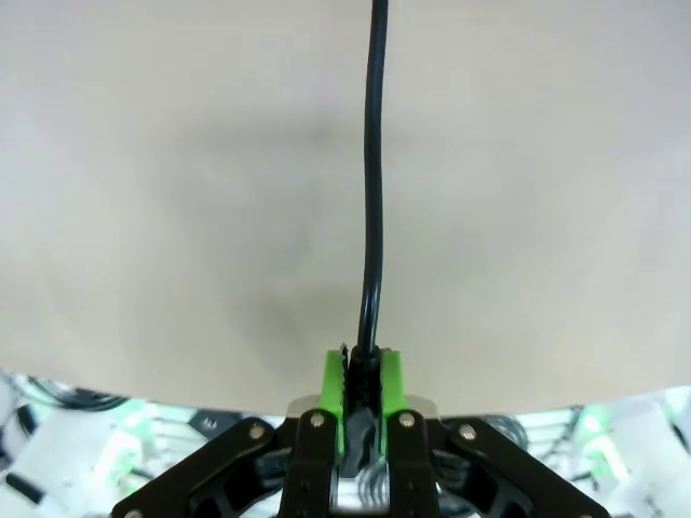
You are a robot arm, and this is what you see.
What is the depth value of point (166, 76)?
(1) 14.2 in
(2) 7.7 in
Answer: 2
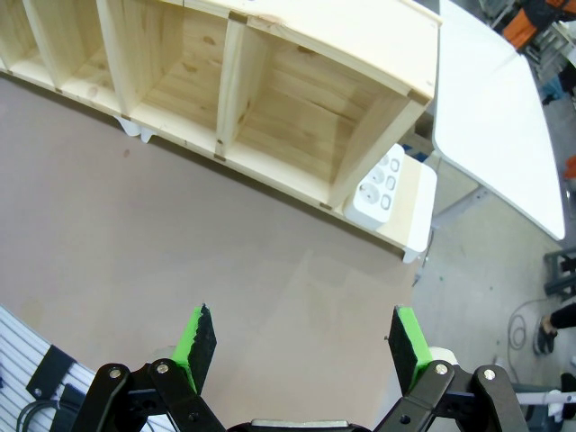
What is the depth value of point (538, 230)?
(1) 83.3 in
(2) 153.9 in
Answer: 1
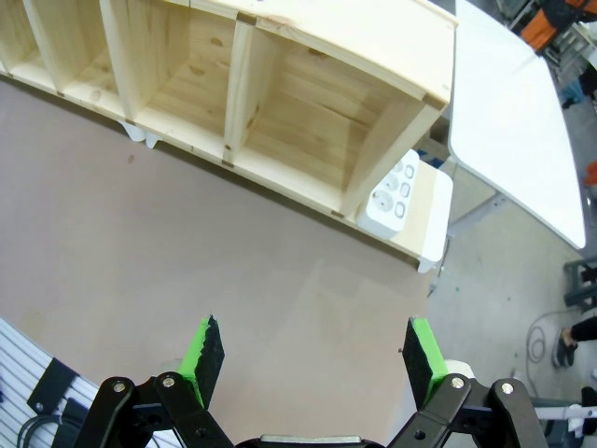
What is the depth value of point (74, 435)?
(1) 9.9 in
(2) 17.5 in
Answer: 2
